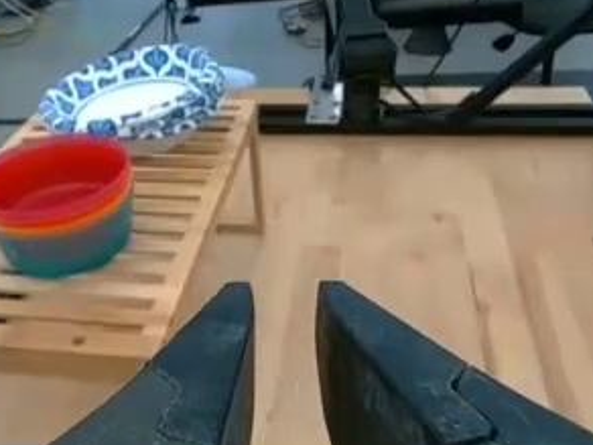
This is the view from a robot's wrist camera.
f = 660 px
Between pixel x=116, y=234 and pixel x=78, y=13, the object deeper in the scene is pixel x=78, y=13.
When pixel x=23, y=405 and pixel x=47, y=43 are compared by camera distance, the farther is pixel x=47, y=43.
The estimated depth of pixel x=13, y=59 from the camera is 368.9 cm.
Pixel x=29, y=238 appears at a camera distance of 45.4 cm.
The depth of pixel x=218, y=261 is 77.2 cm.
